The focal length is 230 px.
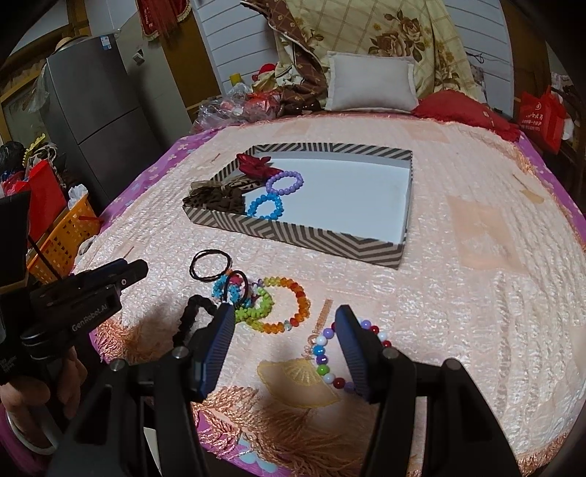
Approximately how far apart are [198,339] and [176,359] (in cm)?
1.6

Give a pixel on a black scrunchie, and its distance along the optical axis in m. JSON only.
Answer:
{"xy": [190, 319], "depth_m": 0.226}

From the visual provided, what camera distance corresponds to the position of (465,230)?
21.7cm

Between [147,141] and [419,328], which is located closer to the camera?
[419,328]

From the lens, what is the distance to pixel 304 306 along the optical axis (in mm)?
213

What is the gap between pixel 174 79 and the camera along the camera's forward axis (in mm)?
1089

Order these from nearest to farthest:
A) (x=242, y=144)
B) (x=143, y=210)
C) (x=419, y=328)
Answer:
(x=419, y=328)
(x=143, y=210)
(x=242, y=144)

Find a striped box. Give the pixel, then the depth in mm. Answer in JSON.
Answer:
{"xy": [304, 239], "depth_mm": 248}

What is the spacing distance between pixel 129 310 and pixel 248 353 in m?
0.20

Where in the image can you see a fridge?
(95, 114)

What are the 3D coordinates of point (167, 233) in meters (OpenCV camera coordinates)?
(-0.209, -0.032, 0.367)

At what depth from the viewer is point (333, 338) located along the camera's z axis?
0.18 metres

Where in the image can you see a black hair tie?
[211,265]

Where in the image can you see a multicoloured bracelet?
(330,356)

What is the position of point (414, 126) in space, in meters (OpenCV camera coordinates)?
(0.356, -0.339, 0.463)

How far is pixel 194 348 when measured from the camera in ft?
0.26

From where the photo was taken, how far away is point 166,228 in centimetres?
38.0

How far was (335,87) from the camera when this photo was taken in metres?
0.79

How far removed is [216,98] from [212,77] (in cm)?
34.5

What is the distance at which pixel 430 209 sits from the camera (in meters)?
0.26

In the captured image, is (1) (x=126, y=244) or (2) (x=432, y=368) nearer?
(2) (x=432, y=368)

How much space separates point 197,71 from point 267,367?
1.62 metres
